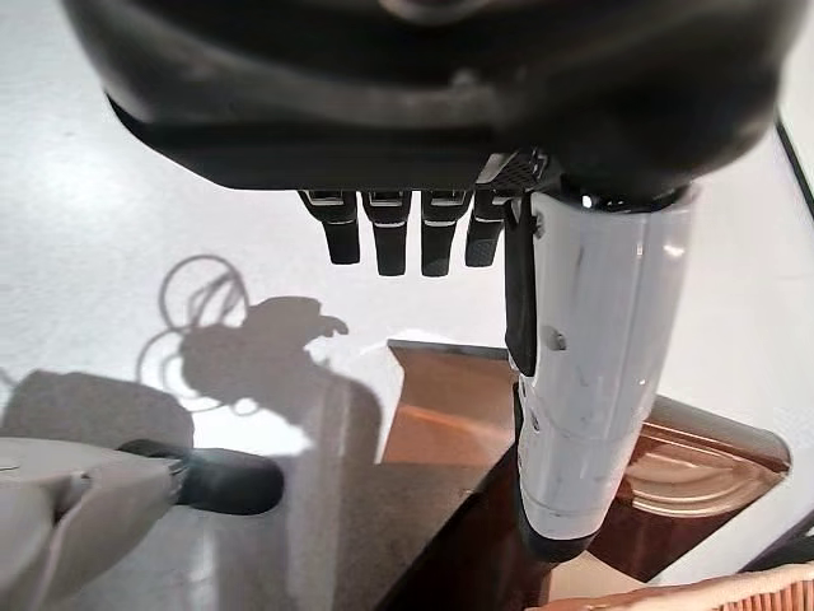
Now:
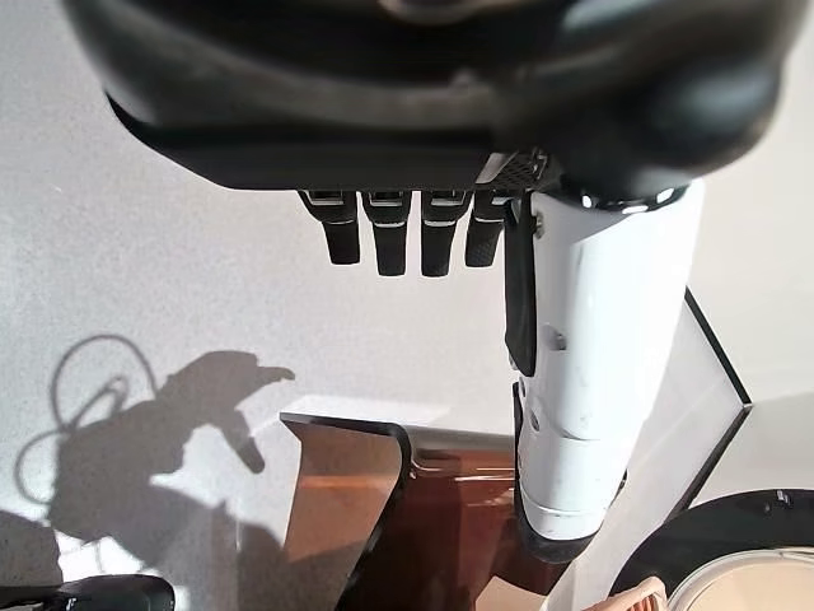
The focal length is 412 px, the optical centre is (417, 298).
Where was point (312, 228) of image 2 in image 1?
hidden
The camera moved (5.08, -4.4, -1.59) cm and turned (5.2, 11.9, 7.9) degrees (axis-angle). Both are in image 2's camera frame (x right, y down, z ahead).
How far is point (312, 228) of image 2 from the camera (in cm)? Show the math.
Same point in image 1: hidden, so can't triangulate
Depth by eye ≈ 79.4 cm
